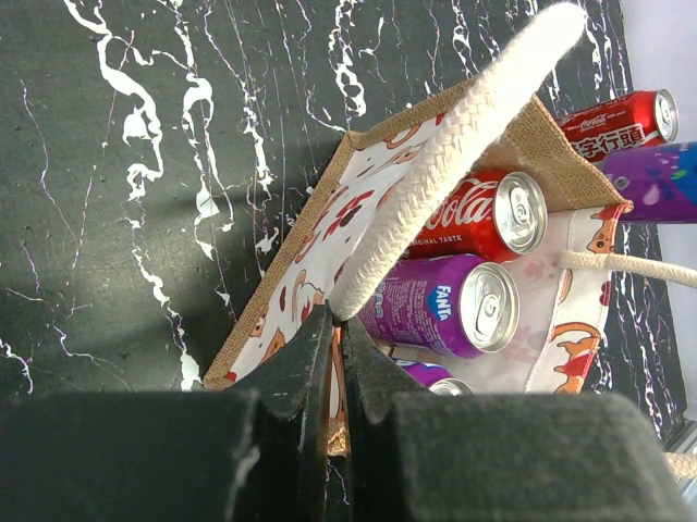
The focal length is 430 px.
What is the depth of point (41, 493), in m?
0.03
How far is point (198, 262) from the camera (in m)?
0.27
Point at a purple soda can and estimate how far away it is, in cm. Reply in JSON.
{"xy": [451, 305], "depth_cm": 24.2}
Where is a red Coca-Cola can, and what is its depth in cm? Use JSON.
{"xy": [492, 218], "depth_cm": 26.2}
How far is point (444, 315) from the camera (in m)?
0.24
